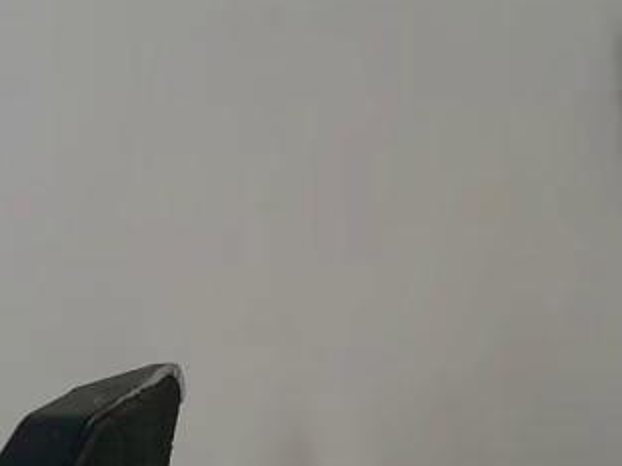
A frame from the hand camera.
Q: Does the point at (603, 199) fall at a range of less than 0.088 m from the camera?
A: No.
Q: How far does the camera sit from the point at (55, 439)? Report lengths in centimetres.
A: 7.1 cm.
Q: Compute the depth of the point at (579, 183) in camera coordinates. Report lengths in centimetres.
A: 19.7 cm.
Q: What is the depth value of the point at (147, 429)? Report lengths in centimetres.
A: 8.7 cm.
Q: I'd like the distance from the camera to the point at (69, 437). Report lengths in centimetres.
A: 7.1 cm.
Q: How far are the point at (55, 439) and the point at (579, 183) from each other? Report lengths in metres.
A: 0.158 m.
